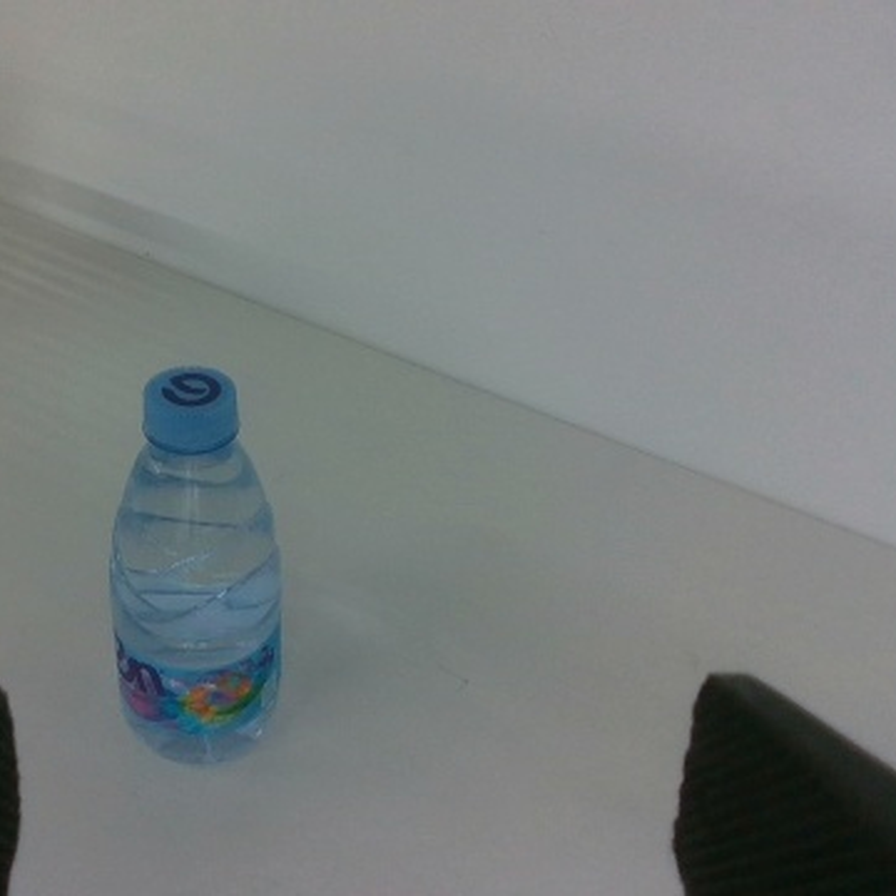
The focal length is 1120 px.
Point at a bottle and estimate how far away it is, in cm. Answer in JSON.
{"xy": [192, 568], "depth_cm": 38.5}
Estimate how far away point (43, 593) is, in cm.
53.1
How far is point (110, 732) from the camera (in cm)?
46.7
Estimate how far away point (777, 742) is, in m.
0.098
